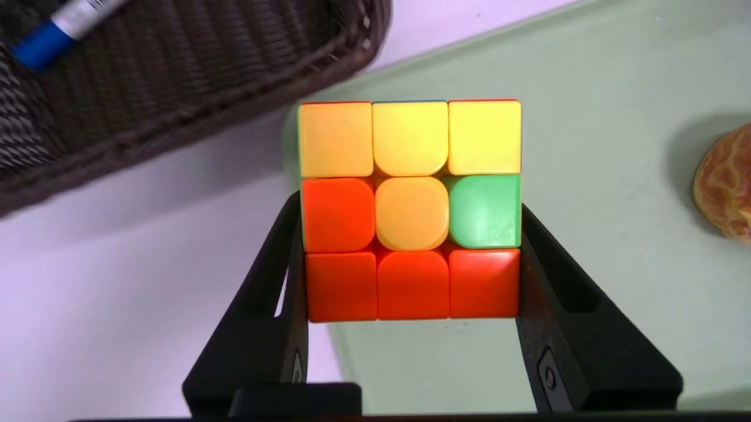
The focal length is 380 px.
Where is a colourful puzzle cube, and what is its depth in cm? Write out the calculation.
Position in the image: (410, 208)
Edge pixels: (302, 212), (520, 207)
Size in the image = √((520 - 302)² + (212 - 207)²) = 218 px
True size ≈ 6.2 cm
Distance from the camera = focal length × true size / size in the image = 380 × 6.2 / 218 = 10.8 cm
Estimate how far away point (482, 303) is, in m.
0.110
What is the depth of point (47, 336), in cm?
30.9
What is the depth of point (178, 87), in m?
0.269
